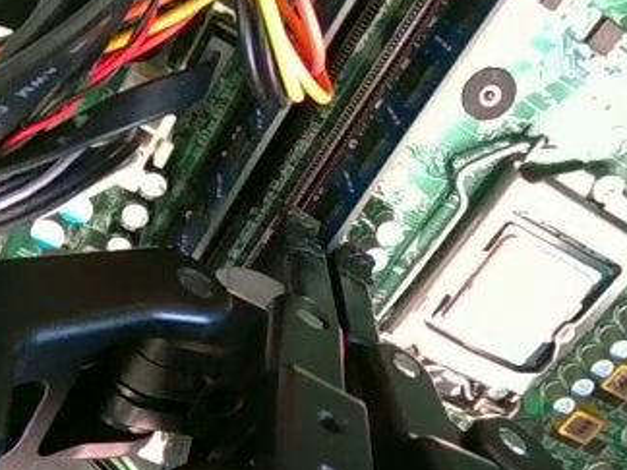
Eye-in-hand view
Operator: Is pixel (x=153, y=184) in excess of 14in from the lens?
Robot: no
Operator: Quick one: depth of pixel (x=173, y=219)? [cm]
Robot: The z-distance from the camera to pixel (x=173, y=219) is 17.6cm.
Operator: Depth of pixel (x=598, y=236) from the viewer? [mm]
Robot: The z-distance from the camera to pixel (x=598, y=236) is 191mm.
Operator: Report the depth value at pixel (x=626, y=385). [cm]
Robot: The distance between the lens and pixel (x=626, y=385) is 21.6cm.
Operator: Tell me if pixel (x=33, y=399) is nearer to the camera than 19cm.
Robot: yes
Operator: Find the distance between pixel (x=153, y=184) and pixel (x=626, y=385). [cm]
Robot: Pixel (x=153, y=184) and pixel (x=626, y=385) are 14.1cm apart.
